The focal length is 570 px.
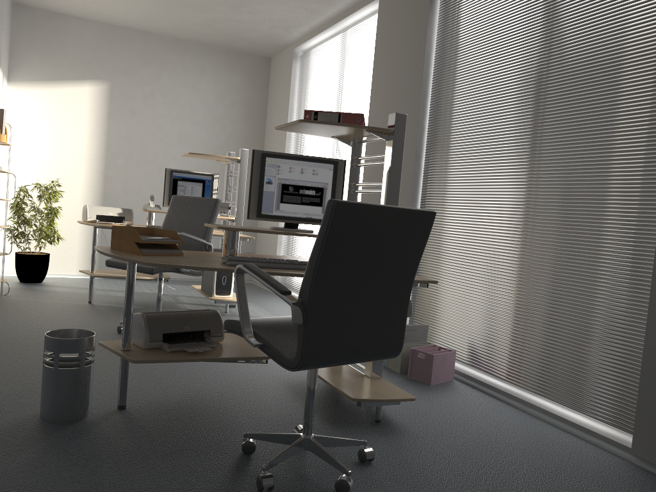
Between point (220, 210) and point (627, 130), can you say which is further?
point (220, 210)

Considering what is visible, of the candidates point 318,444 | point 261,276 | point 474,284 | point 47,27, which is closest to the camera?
point 261,276

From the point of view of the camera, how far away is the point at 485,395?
11.2ft

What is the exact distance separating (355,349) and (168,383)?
1.50 m

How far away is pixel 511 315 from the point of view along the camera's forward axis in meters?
3.43

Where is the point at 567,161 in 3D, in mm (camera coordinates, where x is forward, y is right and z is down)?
(3119, 1317, -466)

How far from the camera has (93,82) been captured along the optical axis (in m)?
6.60

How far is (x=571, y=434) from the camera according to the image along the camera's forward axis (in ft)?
9.42

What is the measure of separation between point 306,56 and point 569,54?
12.9ft

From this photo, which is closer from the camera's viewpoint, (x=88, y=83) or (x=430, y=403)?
(x=430, y=403)

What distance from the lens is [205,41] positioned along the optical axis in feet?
23.0

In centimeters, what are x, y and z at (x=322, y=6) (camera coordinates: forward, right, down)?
(547, -5, -231)

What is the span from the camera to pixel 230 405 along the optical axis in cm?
286

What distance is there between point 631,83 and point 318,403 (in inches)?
88.7

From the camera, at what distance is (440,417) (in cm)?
295

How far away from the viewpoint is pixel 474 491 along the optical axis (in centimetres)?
215

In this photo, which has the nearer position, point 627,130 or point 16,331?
point 627,130

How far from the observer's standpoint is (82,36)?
6511 millimetres

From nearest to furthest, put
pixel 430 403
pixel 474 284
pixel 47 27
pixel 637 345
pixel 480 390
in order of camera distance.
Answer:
pixel 637 345, pixel 430 403, pixel 480 390, pixel 474 284, pixel 47 27

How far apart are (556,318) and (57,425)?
2.54m

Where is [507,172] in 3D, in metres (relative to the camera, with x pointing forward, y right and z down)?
(3.53, 1.11, -0.46)

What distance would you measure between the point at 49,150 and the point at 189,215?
304cm

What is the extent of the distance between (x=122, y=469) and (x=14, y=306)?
3277mm
